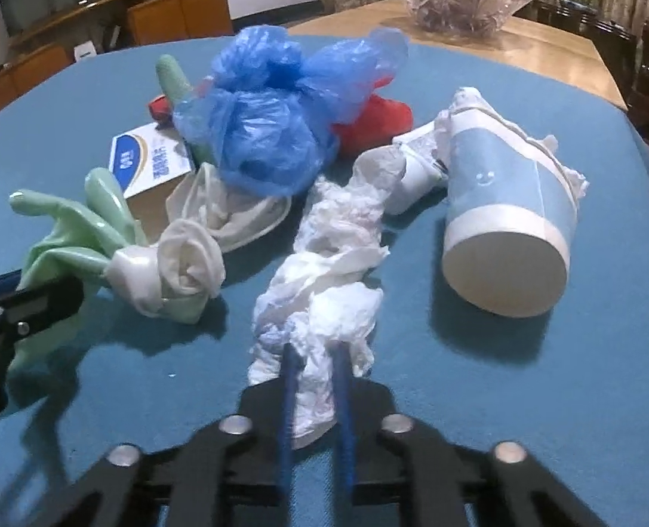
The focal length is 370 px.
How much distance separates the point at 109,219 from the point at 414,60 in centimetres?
37.4

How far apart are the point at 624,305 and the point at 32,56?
261.3 centimetres

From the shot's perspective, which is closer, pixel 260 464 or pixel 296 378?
pixel 260 464

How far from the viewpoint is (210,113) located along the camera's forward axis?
0.154 metres

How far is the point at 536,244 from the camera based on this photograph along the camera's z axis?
107 mm

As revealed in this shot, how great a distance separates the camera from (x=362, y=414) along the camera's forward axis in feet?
0.275

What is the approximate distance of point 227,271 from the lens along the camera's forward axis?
0.171 m

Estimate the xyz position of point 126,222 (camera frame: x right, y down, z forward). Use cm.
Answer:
(-8.4, -1.7, 13.9)

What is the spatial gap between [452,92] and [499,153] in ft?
0.700

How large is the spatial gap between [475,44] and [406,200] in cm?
44.9

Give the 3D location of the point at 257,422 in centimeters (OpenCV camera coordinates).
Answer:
(-1.6, 3.8, 8.1)

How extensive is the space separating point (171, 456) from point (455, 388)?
0.098 meters

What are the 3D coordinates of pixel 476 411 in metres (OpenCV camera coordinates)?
(0.055, 0.053, 0.116)

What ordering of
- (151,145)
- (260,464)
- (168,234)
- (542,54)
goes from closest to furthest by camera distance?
(260,464) < (168,234) < (151,145) < (542,54)

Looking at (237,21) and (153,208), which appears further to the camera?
(237,21)

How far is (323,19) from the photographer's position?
0.612 meters

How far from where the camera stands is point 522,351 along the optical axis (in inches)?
5.08

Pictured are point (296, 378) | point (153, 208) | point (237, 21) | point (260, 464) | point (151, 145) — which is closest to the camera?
point (260, 464)

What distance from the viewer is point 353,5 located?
294.2 cm

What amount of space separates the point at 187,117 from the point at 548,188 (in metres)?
0.184

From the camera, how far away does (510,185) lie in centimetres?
11.8

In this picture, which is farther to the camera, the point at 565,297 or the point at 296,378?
the point at 565,297

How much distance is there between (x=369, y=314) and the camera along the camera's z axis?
0.423 ft
